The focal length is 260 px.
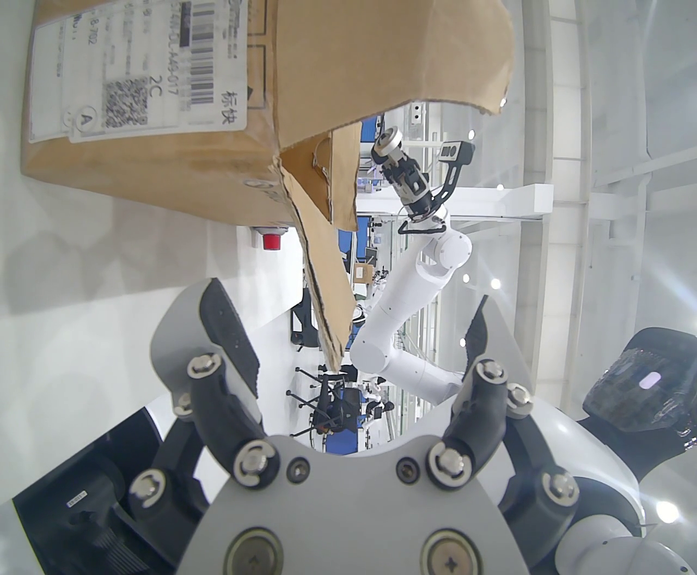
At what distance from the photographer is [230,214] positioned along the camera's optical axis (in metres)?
0.293

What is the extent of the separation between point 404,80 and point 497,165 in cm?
659.0

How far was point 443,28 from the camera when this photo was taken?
0.261 ft

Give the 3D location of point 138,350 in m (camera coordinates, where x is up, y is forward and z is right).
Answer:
(-0.060, 0.237, -0.207)

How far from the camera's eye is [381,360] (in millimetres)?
594

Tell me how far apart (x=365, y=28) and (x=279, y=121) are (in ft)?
0.190

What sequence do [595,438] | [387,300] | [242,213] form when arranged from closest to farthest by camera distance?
1. [242,213]
2. [595,438]
3. [387,300]

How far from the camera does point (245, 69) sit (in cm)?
12.4

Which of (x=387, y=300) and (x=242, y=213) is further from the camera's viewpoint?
(x=387, y=300)

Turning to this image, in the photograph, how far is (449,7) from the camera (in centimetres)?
7.7

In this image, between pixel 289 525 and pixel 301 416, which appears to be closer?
pixel 289 525

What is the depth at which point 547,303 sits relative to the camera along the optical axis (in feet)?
16.033

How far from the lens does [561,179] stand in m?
4.489

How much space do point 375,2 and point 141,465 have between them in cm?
87.1

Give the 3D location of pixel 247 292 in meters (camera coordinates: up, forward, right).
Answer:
(-0.009, 0.480, -0.202)

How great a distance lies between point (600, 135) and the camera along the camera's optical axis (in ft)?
13.469

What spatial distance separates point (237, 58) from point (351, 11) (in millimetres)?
66
